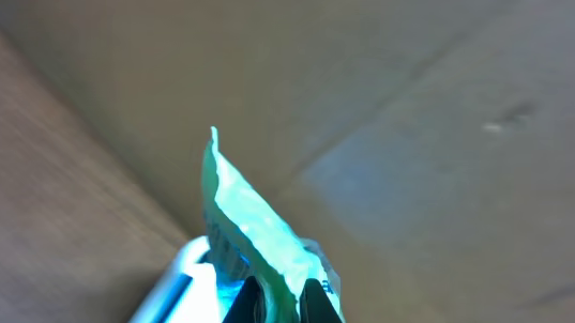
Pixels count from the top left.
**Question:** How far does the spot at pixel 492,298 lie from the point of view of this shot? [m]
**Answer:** 0.201 meters

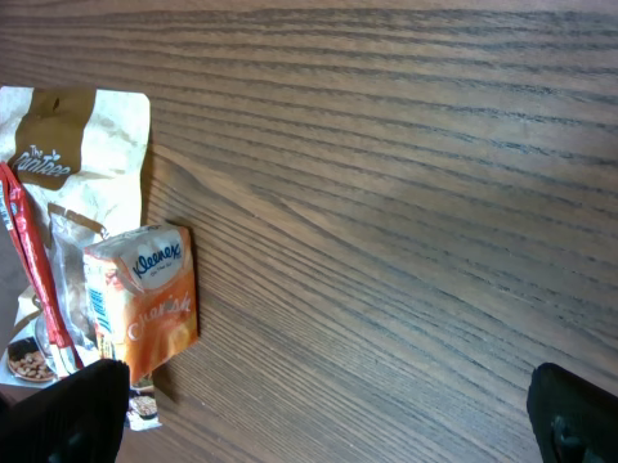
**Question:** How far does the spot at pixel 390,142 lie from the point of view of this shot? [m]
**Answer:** 0.163 meters

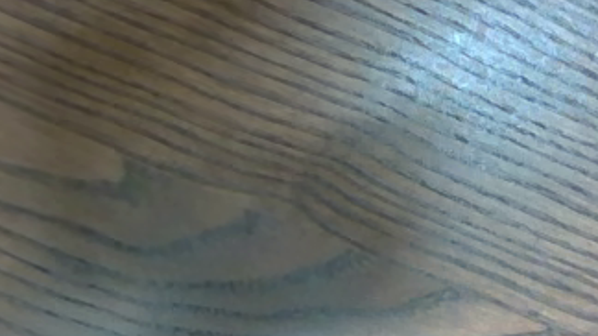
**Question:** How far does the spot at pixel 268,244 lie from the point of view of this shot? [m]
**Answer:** 0.173 meters

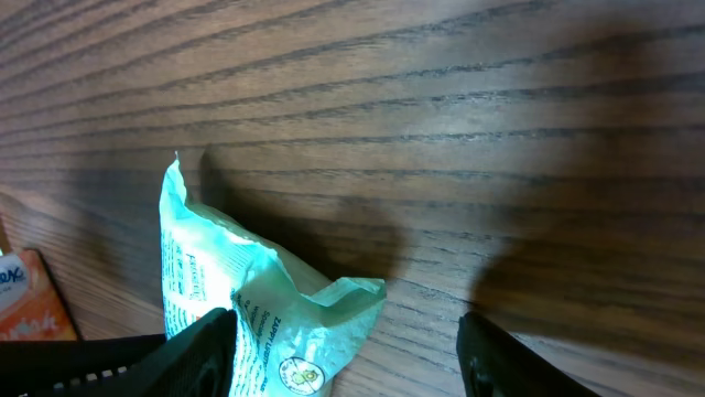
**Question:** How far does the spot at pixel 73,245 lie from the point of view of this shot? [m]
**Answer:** 0.191 meters

